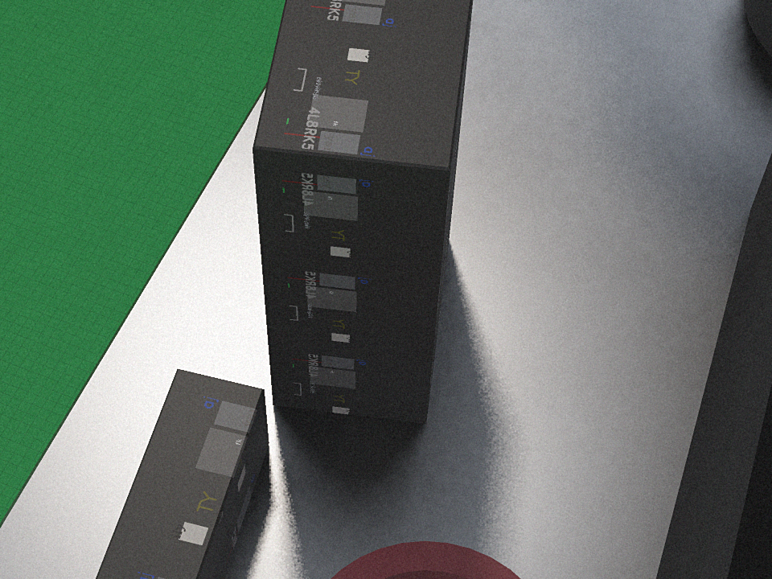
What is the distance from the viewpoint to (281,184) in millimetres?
506

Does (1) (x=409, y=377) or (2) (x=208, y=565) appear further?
(1) (x=409, y=377)

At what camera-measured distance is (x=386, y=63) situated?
513mm

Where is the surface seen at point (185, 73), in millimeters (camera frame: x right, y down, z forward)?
(-263, -283, 1975)

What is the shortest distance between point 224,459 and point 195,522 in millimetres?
27

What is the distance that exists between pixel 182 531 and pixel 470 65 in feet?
0.983

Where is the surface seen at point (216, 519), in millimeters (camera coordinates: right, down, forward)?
(-62, 84, 555)

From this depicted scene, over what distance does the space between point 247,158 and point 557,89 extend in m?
0.156

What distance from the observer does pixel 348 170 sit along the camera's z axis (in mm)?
495

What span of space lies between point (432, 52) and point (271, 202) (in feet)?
0.246

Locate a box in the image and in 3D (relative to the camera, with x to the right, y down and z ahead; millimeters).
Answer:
[359, 199], at (-9, -30, 508)

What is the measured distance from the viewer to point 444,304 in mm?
665

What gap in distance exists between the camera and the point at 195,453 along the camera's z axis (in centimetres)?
57.0

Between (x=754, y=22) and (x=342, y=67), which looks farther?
(x=754, y=22)

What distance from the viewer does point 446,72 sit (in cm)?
51.1

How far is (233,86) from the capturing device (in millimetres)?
1965

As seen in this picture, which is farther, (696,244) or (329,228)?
(696,244)

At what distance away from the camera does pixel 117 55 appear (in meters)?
1.990
